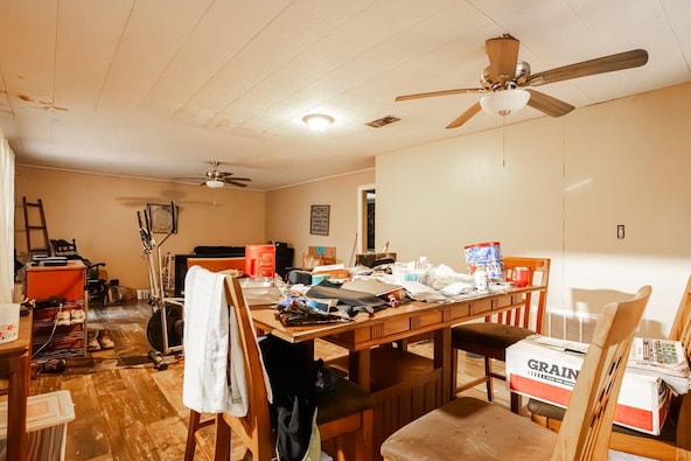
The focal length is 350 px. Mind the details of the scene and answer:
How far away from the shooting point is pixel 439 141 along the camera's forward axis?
4169 millimetres

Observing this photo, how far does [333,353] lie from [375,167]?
115 inches

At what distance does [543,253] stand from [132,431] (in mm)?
3571

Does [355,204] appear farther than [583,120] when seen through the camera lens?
Yes

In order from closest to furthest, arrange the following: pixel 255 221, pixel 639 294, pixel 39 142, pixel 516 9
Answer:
pixel 639 294 → pixel 516 9 → pixel 39 142 → pixel 255 221

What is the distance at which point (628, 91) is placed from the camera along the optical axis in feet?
9.09

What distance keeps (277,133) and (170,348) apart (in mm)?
2443

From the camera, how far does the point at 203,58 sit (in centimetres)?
224

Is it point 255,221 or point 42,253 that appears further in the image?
point 255,221

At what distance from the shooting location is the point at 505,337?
6.66ft

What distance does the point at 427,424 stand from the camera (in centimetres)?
114

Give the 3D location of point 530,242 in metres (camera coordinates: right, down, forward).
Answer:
(1.81, 0.12, 3.44)

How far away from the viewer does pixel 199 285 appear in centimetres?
128

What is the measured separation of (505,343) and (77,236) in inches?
279

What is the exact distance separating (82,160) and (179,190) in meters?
2.03

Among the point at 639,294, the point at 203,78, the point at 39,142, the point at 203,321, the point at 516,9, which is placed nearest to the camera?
the point at 639,294

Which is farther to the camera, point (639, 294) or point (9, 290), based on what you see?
point (9, 290)

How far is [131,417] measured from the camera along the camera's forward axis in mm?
2222

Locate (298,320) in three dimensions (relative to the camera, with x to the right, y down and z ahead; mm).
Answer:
(-165, 312, 1191)

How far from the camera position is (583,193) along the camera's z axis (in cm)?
310

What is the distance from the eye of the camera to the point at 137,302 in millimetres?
6079

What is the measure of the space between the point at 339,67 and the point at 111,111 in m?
2.25

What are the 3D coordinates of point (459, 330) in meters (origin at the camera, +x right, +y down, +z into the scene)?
(0.70, 0.62, 2.15)
